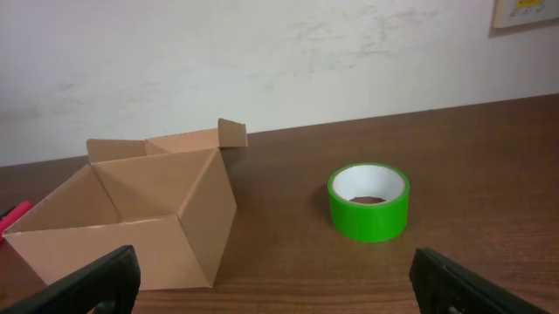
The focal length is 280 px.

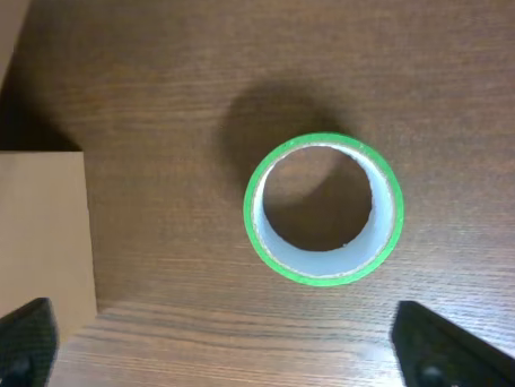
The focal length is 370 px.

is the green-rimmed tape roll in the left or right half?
right
